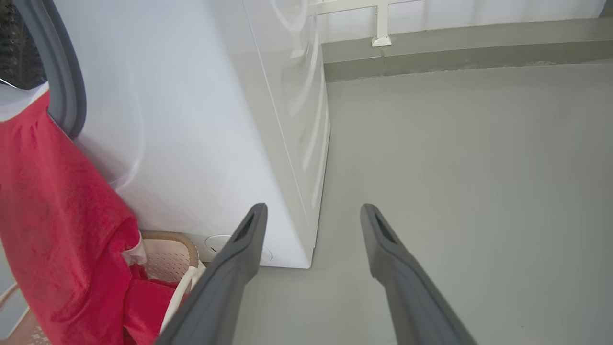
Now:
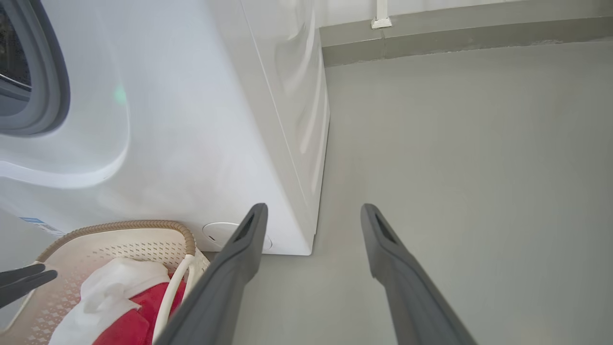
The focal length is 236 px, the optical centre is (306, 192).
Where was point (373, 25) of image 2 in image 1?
[373, 43]
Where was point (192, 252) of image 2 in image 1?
[195, 264]
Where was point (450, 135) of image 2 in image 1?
[447, 152]
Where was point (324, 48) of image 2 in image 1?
[326, 64]
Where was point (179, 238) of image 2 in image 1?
[182, 250]
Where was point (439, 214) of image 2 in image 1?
[436, 230]
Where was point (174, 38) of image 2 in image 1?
[191, 67]
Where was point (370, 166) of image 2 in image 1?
[369, 180]
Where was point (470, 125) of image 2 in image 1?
[466, 143]
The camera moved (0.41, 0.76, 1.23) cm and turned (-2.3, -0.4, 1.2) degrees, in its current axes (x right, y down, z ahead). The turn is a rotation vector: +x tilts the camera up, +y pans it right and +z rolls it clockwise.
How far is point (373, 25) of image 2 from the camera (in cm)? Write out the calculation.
Same point in image 1: (373, 43)
Lens distortion: small
With the camera's turn undone = (373, 43) rotated by (2.3, 0.4, -1.2) degrees = (373, 28)
Disparity in y = 28 - 25 = 3 px, too small to triangulate
Depth ~ 92.3 cm
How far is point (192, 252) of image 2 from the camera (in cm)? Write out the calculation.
Same point in image 1: (195, 264)
Lens distortion: small
With the camera's turn undone = (195, 264) rotated by (2.3, 0.4, -1.2) degrees = (200, 256)
Disparity in x = 200 - 192 = 8 px, too small to triangulate
Depth ~ 32.0 cm
